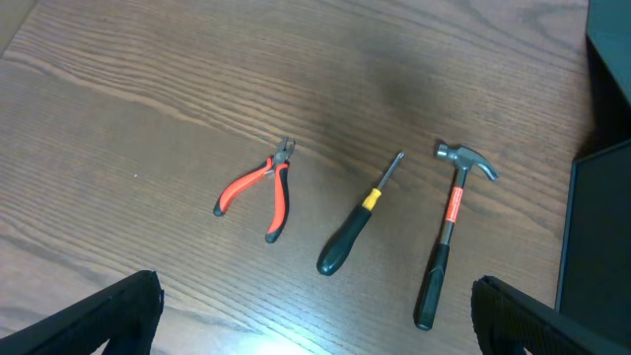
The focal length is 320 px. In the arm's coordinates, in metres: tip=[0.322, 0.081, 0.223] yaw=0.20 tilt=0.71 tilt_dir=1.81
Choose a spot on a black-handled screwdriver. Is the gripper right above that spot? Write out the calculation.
Black-handled screwdriver: at (336, 250)
Spot straight below the gripper: (323, 270)
Error right in the image ≈ 0.013 m
Error up in the image ≈ 0.019 m
Image right, in the arm's axes = (cos(yaw), sin(yaw)) = (cos(0.20), sin(0.20)) = (0.980, 0.199)
Image up, in the arm's axes = (-sin(yaw), cos(yaw)) = (-0.199, 0.980)
Move = error right × image right + error up × image up = 0.013 × (0.980, 0.199) + 0.019 × (-0.199, 0.980) = (0.009, 0.021) m
Goal = tip + move = (0.322, 0.081) + (0.009, 0.021) = (0.331, 0.102) m
Distance to move = √(0.009² + 0.021²) = 0.023 m
Lined up (within 0.02 m)? 0.023 ≥ 0.02, so no
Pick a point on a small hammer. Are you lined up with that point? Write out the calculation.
Small hammer: at (460, 156)
Spot straight below the gripper: (323, 270)
Error right in the image ≈ 0.143 m
Error up in the image ≈ 0.116 m
Image right, in the arm's axes = (cos(yaw), sin(yaw)) = (cos(0.20), sin(0.20)) = (0.980, 0.199)
Image up, in the arm's axes = (-sin(yaw), cos(yaw)) = (-0.199, 0.980)
Move = error right × image right + error up × image up = 0.143 × (0.980, 0.199) + 0.116 × (-0.199, 0.980) = (0.117, 0.142) m
Goal = tip + move = (0.322, 0.081) + (0.117, 0.142) = (0.439, 0.223) m
Distance to move = √(0.117² + 0.142²) = 0.184 m
Lined up (within 0.02 m)? 0.184 ≥ 0.02, so no
